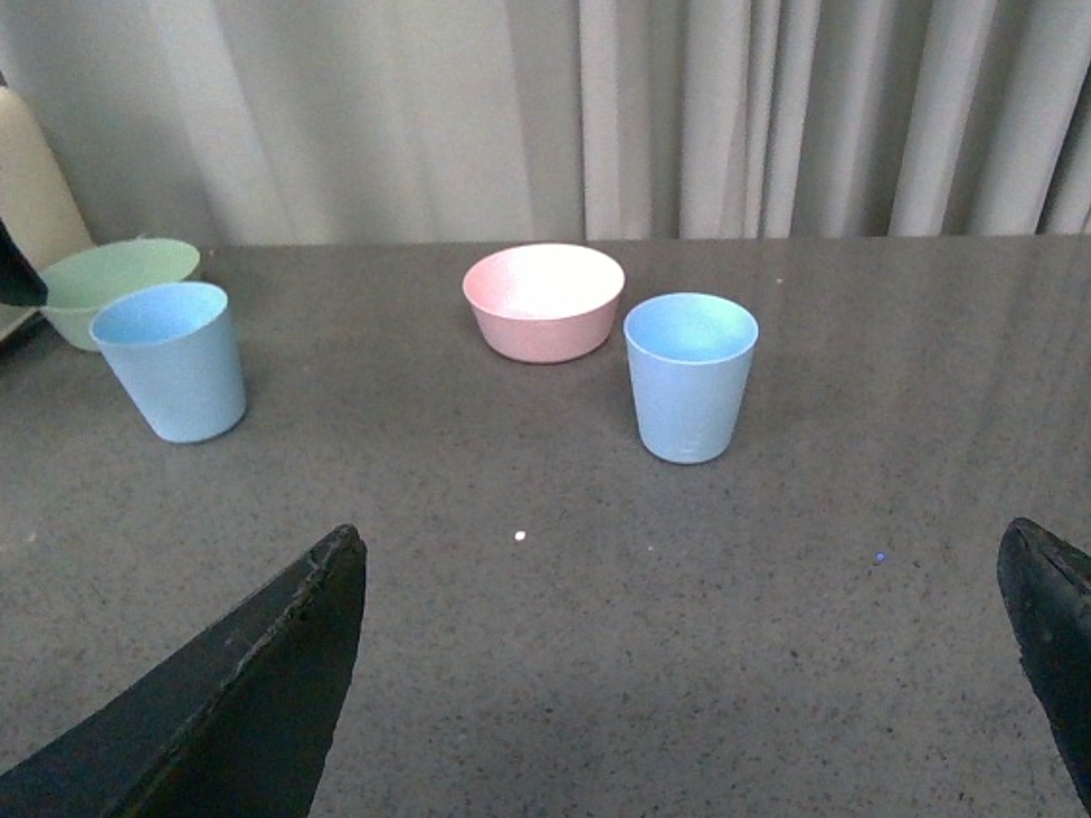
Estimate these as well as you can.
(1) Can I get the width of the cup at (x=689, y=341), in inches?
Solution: Roughly 2.6in.
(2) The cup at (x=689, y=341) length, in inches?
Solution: Roughly 4.1in.
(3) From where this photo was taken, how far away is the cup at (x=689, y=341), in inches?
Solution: Roughly 19.0in.
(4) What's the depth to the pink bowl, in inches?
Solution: Roughly 24.8in.
